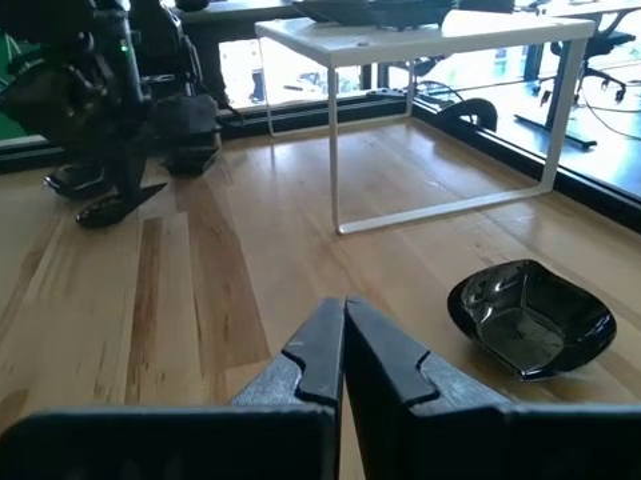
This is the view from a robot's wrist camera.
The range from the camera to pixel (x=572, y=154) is 2.698 m.
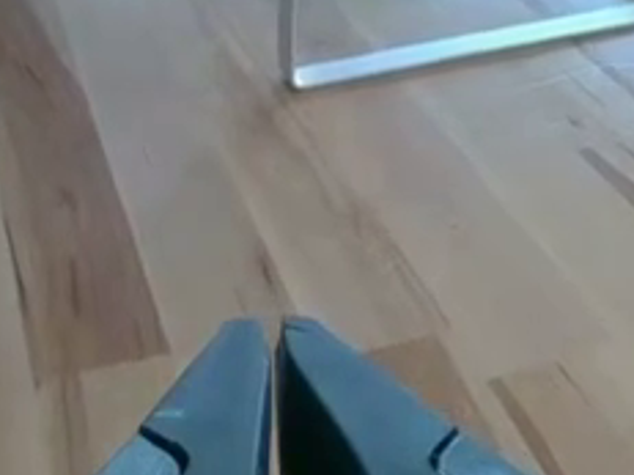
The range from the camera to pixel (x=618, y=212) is 0.341 m.
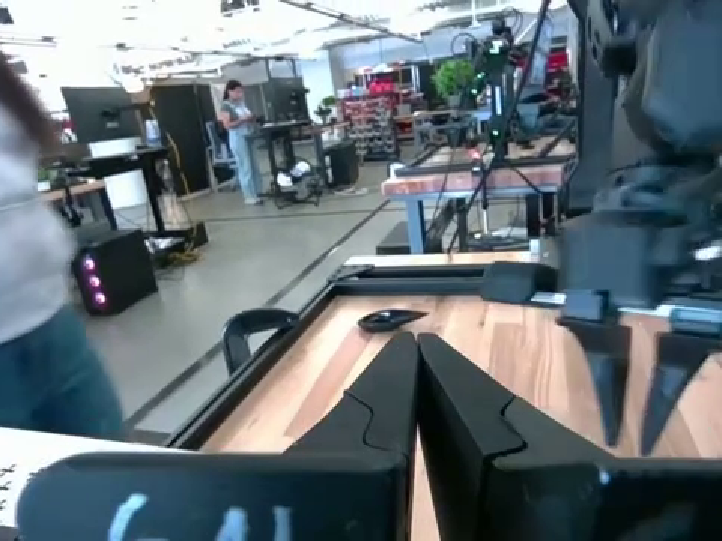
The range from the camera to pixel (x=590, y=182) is 0.569 m.
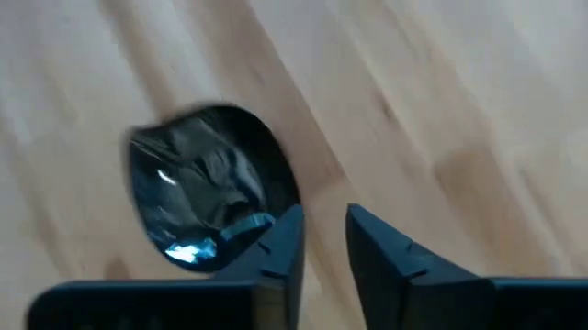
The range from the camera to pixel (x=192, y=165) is 0.165 m.
